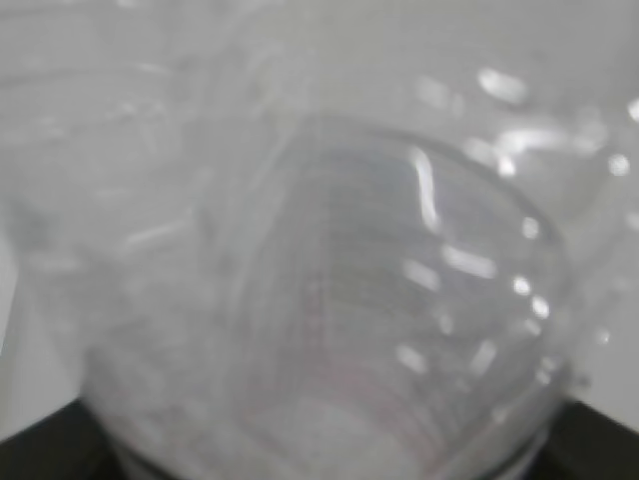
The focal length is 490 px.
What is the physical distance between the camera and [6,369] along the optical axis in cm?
36.6

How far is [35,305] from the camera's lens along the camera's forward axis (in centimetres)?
38.0

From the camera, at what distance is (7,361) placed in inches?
14.47

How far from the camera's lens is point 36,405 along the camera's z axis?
1.183 ft

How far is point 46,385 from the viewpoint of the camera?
1.193 ft

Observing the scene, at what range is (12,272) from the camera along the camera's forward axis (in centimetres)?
38.1

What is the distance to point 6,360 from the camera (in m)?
0.367
